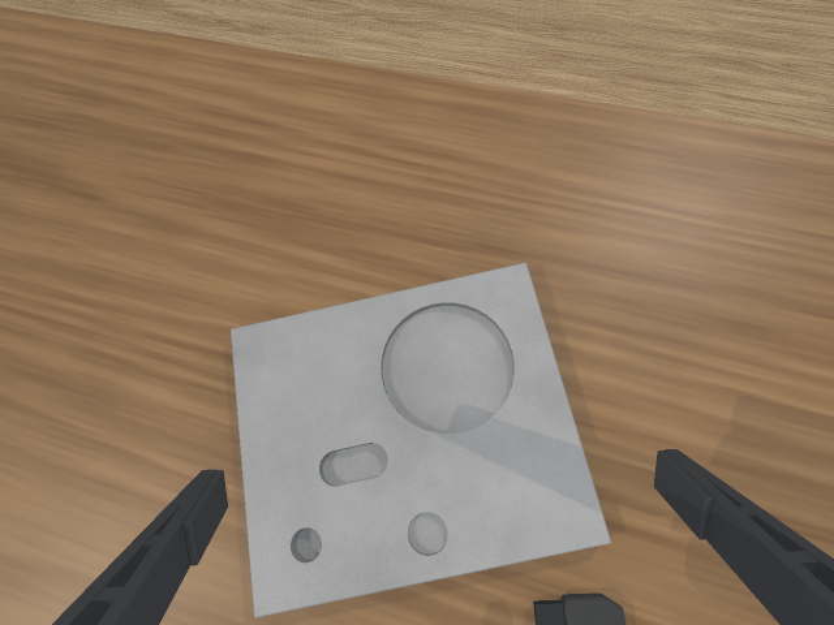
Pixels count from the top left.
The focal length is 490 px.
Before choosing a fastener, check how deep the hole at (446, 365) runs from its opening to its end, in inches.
0.2 in
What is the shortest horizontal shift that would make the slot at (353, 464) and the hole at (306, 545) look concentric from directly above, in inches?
1.3 in
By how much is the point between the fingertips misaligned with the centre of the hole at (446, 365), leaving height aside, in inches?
1.7 in
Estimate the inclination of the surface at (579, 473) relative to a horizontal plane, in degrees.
0°
